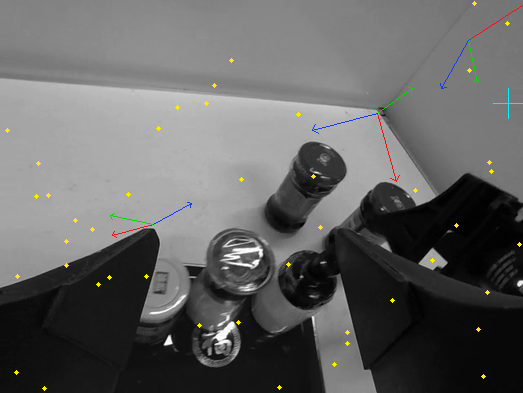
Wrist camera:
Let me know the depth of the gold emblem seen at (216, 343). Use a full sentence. Seen from the camera, the gold emblem seen at (216, 343) lies at a depth of 356 millimeters.
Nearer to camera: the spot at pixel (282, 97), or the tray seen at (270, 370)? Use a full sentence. Of the two, the spot at pixel (282, 97) and the tray seen at (270, 370), the one nearest the camera is the tray seen at (270, 370).
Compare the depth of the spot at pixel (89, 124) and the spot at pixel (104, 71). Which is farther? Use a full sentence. Out of the spot at pixel (89, 124) and the spot at pixel (104, 71), the one further from the camera is the spot at pixel (104, 71).
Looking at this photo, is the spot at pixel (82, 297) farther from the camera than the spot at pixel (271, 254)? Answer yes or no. no
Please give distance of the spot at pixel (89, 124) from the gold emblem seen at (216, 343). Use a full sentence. The direct distance between the spot at pixel (89, 124) and the gold emblem seen at (216, 343) works out to 363 millimeters.
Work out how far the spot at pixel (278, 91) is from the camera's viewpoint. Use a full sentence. The spot at pixel (278, 91) is at a depth of 689 millimeters.
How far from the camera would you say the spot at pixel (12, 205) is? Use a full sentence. The spot at pixel (12, 205) is at a depth of 370 millimeters.
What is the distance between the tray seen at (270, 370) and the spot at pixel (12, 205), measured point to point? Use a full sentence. The 3D distance between the tray seen at (270, 370) and the spot at pixel (12, 205) comes to 354 millimeters.
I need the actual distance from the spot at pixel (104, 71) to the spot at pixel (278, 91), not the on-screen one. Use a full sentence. The vector from the spot at pixel (104, 71) to the spot at pixel (278, 91) has a length of 343 millimeters.
